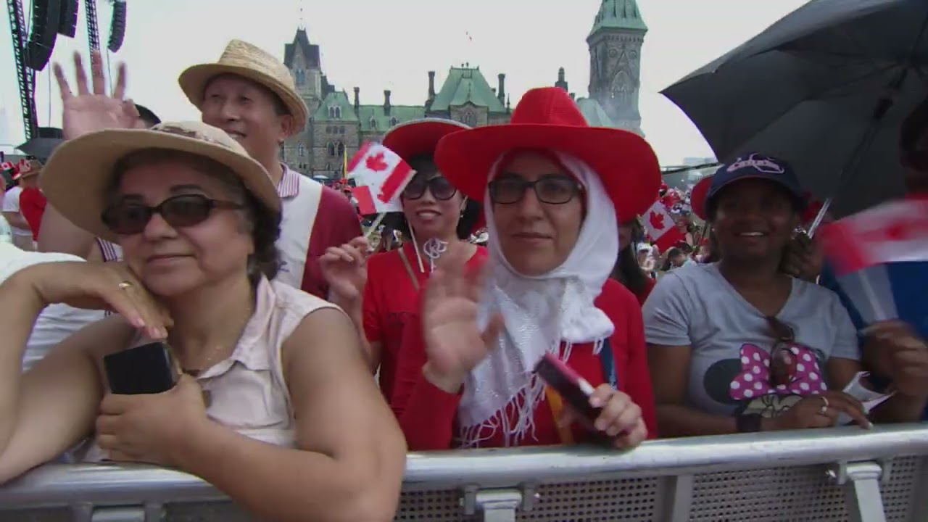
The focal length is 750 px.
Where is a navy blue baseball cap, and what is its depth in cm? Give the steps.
Pixel: (756, 172)
Endpoints: (713, 175), (798, 178)
Size in pixels = √((798 - 713)² + (178 - 175)²) = 85 px
Actual size ≈ 15.7 cm
Distance = focal length · actual size / size in pixels = 750 · 15.7 / 85 = 138.5 cm
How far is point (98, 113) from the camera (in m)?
1.400
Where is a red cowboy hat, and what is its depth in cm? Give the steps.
Pixel: (562, 135)
Endpoints: (443, 138), (658, 165)
Size in pixels = √((658 - 443)² + (165 - 138)²) = 217 px
Actual size ≈ 35.2 cm
Distance = focal length · actual size / size in pixels = 750 · 35.2 / 217 = 121.7 cm
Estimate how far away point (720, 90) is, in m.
1.609
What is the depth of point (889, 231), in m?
1.071
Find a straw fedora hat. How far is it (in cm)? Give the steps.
Pixel: (106, 148)
Endpoints: (40, 179), (246, 154)
Size in pixels = √((246 - 40)² + (179 - 154)²) = 208 px
Actual size ≈ 28.4 cm
Distance = focal length · actual size / size in pixels = 750 · 28.4 / 208 = 102.4 cm
